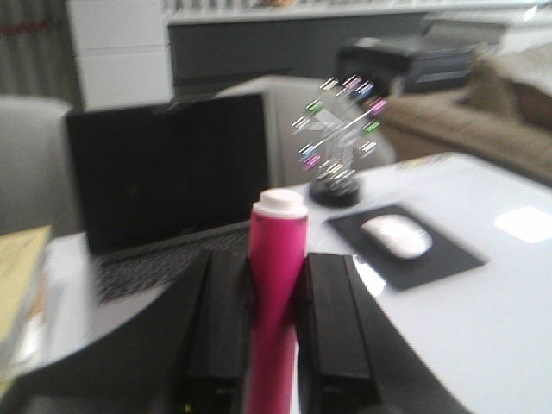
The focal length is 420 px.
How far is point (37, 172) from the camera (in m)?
0.87
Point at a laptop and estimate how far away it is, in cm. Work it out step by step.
Position in the image: (171, 176)
Edge pixels: (80, 206), (266, 188)
Size in pixels = sqrt((266 - 80)**2 + (206 - 188)**2) = 187 px
True size ~ 28.0 cm
Depth = focal length * true size / size in pixels = 420 * 28.0 / 187 = 62.9 cm
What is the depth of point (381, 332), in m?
0.08
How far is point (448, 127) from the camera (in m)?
1.46
